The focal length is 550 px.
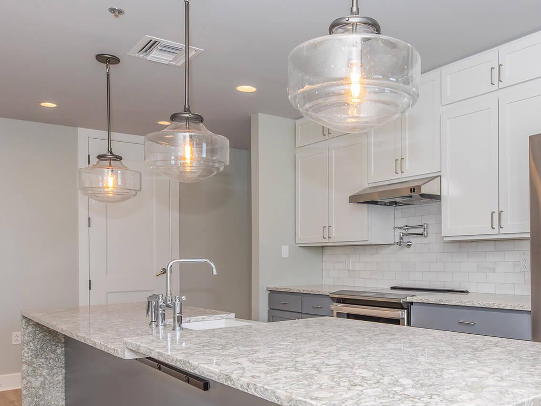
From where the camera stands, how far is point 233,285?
6.30 meters

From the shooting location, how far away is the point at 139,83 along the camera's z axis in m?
4.20

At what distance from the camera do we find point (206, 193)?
20.5 feet

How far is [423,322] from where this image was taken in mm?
3275

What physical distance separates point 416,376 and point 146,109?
13.4ft

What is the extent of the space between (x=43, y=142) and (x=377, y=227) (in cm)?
320

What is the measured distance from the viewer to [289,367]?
137 cm

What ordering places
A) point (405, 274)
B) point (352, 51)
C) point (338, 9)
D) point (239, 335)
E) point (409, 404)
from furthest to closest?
point (405, 274) > point (338, 9) > point (239, 335) > point (352, 51) > point (409, 404)

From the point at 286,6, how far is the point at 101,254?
3.53 m

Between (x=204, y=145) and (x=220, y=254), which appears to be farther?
(x=220, y=254)

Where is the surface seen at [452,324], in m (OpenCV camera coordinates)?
(1.08, 0.72, 3.09)

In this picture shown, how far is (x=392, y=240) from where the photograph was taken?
4385 mm

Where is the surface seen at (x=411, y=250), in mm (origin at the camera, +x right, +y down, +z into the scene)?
(1115, 374, 4216)

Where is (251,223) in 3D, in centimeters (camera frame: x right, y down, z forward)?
(-18, 23, 595)

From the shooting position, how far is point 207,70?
3.87m

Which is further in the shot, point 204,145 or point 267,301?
point 267,301

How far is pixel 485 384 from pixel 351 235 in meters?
3.31

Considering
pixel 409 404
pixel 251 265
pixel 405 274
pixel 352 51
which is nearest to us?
pixel 409 404

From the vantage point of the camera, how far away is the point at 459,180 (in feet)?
11.3

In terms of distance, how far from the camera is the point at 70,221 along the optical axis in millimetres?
5504

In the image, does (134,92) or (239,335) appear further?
(134,92)

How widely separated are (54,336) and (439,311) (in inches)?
97.6

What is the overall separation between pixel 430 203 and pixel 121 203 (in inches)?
123
